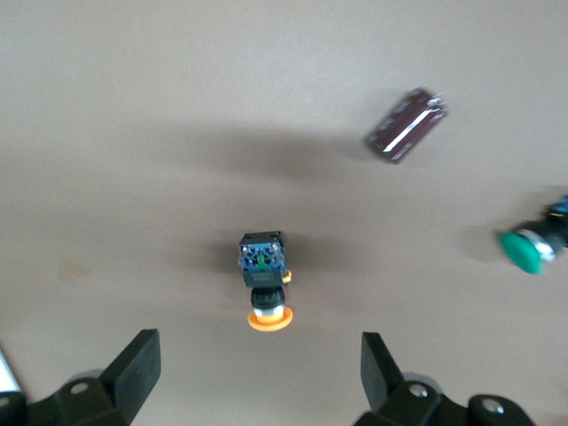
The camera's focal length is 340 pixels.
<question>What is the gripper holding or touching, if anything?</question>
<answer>Nothing</answer>
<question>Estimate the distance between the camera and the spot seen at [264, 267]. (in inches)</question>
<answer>Along the camera's viewing axis, the spot seen at [264, 267] is 10.8 inches out.</answer>
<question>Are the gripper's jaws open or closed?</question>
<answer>Open</answer>
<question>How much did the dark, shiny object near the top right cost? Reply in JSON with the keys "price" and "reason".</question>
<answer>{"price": null, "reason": "The photo doesn't show what it cost."}</answer>
